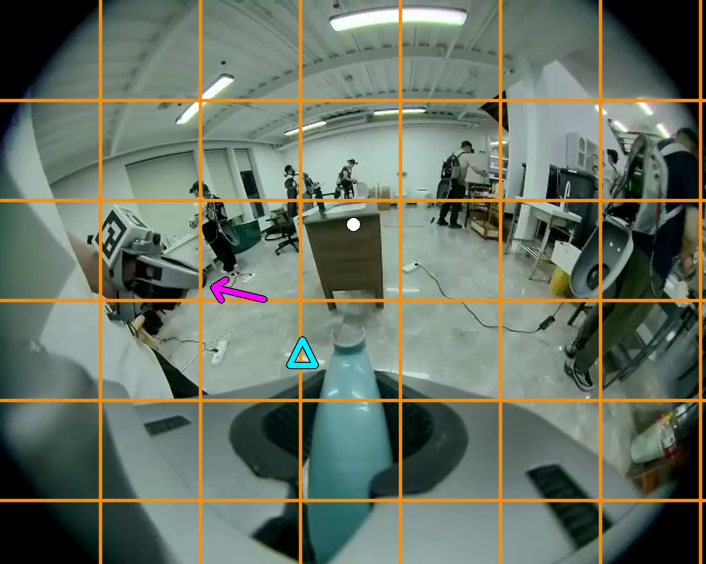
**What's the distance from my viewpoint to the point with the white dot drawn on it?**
about 0.94 meters

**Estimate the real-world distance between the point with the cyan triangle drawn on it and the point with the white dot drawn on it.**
about 0.90 meters

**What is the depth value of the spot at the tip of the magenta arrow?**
about 2.08 meters

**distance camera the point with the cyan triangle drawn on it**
about 1.09 meters

